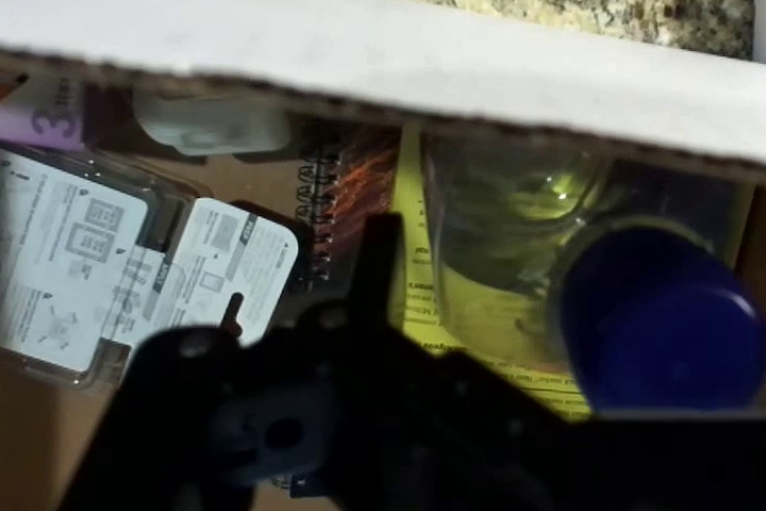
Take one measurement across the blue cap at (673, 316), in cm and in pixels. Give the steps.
True span ≈ 3.0 cm
Edge pixels: (559, 318), (761, 316)
Span in pixels = √((761 − 559)² + (318 − 316)²) = 202 px
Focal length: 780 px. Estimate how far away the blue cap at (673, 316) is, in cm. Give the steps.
Depth = focal length × true span ÷ span in pixels = 780 × 3.0 ÷ 202 = 11.6 cm
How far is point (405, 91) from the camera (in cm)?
7.1
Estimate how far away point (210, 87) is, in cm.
6.6
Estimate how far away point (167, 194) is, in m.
0.30
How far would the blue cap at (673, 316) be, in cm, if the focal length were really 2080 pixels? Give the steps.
Depth = focal length × true span ÷ span in pixels = 2080 × 3.0 ÷ 202 = 30.9 cm
